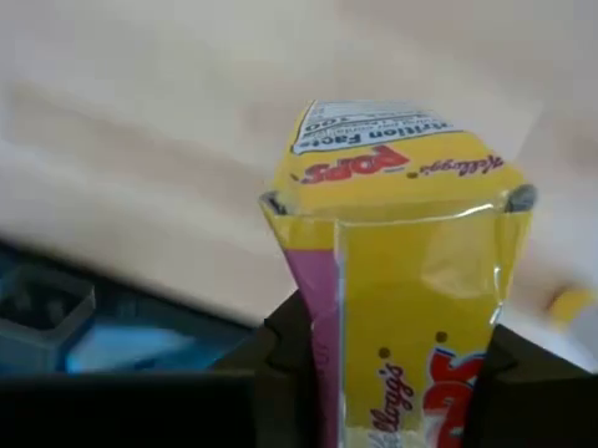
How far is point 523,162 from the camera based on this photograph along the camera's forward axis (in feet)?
0.708

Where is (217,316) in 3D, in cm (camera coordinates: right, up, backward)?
(-5.2, -6.0, -26.8)

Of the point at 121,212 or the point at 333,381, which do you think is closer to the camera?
the point at 333,381

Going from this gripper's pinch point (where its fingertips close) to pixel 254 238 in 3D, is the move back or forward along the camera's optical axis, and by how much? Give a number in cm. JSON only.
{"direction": "forward", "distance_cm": 13.7}

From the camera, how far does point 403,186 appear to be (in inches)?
2.37

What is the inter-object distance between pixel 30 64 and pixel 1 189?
0.076m

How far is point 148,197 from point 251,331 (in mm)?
106

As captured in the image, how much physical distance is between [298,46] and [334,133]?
14.3cm

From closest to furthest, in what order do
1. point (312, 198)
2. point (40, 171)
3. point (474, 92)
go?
1. point (312, 198)
2. point (474, 92)
3. point (40, 171)

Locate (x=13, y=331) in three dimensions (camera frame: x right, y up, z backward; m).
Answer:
(-0.140, -0.053, -0.210)

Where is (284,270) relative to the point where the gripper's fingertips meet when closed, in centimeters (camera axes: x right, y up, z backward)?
(-2.8, -1.1, -14.4)

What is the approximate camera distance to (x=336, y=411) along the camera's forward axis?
0.066 m

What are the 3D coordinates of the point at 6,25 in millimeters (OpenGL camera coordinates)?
(-145, 99, -213)

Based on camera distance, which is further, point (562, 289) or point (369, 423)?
point (562, 289)

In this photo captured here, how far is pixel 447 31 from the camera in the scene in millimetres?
196

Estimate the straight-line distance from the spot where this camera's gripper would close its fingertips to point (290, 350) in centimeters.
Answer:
4.7

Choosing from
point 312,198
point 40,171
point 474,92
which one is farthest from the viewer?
point 40,171

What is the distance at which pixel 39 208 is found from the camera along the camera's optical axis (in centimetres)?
24.9

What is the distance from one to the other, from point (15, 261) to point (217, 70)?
0.539 feet

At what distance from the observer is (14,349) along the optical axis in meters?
0.212

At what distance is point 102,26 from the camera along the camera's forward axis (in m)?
0.209

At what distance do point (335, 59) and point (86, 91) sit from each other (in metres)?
0.132

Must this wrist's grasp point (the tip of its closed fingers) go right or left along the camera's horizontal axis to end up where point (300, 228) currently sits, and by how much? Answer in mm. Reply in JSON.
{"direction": "left", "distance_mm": 19}

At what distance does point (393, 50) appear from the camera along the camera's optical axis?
0.660 feet

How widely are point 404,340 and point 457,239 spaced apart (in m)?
0.017

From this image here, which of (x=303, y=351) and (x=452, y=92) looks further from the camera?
(x=452, y=92)

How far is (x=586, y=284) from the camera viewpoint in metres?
0.239
